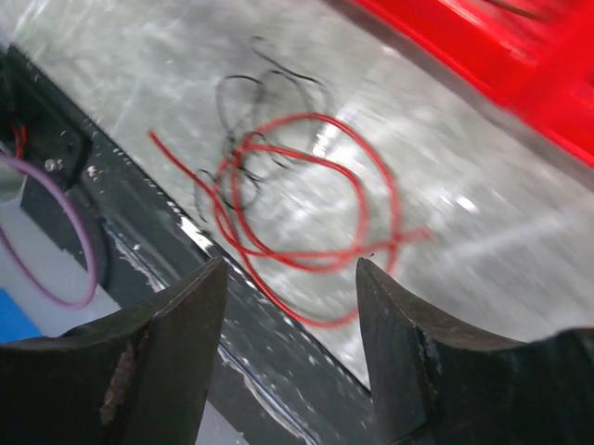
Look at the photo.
Question: L/R offset to the red plastic bin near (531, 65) from the tips in millimeters? Reply in plain English.
Answer: The lateral offset of the red plastic bin from the gripper fingertips is 88 mm to the right.

Question: how far till the fingertips are even with the red plastic bin
(in millimeters) Reply in plain English.
Answer: The forward offset of the red plastic bin from the gripper's fingertips along the tool axis is 47 mm.

